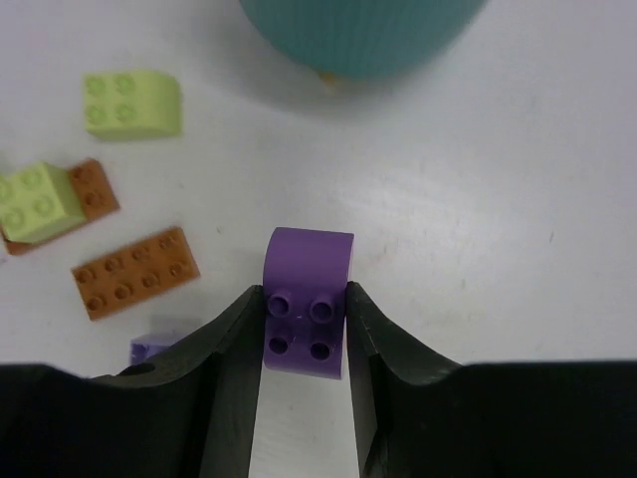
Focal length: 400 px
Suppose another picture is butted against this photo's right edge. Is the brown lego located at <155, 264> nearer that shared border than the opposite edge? No.
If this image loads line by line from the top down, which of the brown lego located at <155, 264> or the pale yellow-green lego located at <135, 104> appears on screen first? The pale yellow-green lego.
